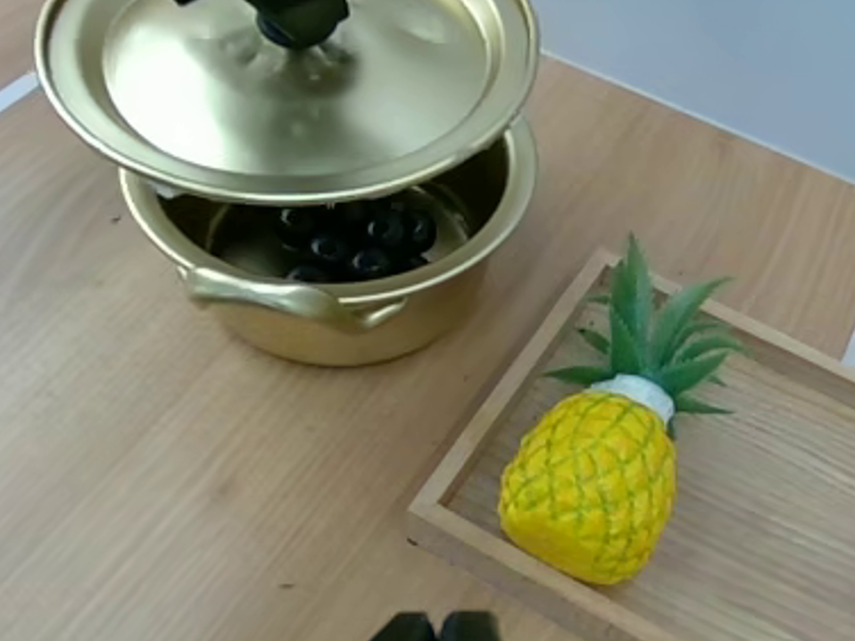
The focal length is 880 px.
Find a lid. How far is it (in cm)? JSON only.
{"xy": [214, 112], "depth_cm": 29.3}
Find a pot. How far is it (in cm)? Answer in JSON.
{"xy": [371, 321], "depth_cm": 33.4}
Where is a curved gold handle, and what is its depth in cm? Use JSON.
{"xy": [305, 301], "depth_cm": 29.4}
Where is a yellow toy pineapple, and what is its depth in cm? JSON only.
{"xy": [590, 476], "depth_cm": 29.2}
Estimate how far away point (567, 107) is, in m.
0.500
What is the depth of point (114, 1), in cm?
30.5
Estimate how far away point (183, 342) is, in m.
0.384
